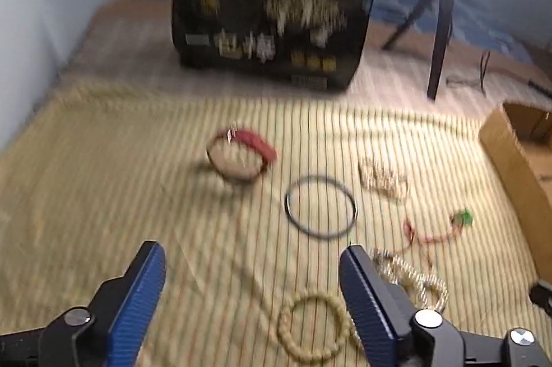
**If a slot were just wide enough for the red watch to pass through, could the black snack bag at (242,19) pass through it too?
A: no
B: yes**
A

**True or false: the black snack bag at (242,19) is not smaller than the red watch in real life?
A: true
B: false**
A

